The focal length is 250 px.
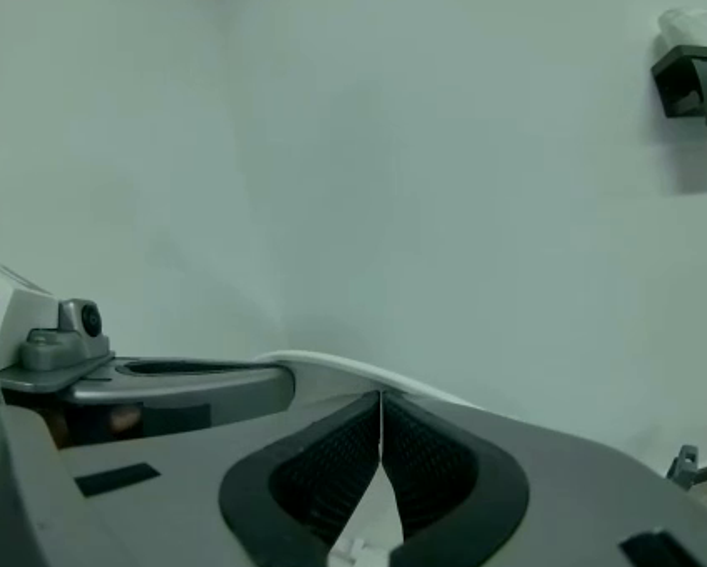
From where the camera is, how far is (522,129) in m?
0.339

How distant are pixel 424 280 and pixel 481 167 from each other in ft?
0.853

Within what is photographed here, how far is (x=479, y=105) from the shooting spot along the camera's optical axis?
0.365 meters

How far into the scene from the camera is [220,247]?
66.7 cm

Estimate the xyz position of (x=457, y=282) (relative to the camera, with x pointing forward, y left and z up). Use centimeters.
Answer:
(49.3, -21.5, 0.1)

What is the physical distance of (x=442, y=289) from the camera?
0.515m

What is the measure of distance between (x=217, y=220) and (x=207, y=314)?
0.257m

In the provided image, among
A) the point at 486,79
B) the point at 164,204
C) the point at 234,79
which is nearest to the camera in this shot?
the point at 486,79

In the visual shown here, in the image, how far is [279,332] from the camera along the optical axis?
815 mm

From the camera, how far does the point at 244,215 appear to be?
29.09 inches

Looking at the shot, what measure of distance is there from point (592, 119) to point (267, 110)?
76.9cm

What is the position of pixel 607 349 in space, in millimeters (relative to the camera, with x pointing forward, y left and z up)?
(352, -505, -141)

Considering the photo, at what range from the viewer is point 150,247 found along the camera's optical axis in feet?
1.681

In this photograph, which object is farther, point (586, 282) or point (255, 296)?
point (255, 296)

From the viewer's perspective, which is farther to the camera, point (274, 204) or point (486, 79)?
point (274, 204)

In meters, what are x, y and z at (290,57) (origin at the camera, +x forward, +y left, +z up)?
(0.529, 0.185, 0.596)

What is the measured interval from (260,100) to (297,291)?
1.870ft

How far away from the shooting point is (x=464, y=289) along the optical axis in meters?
0.490

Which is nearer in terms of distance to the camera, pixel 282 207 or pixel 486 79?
pixel 486 79

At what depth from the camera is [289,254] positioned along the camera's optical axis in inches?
28.21

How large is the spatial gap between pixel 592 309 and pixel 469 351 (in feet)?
0.902

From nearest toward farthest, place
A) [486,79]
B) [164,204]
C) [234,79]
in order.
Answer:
1. [486,79]
2. [164,204]
3. [234,79]

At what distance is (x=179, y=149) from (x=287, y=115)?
1.007 ft
